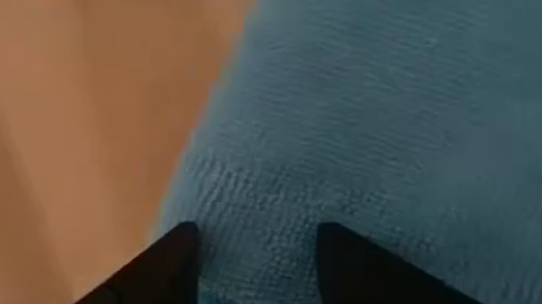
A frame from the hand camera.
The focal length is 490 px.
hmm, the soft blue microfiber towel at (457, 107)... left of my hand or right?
Looks like right.
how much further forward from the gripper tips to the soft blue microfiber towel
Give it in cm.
That'd be 1.1 cm.
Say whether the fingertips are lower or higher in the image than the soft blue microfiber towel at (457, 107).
The fingertips are lower in the image.
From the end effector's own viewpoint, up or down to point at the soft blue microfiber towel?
Shift up, then it points at the soft blue microfiber towel.
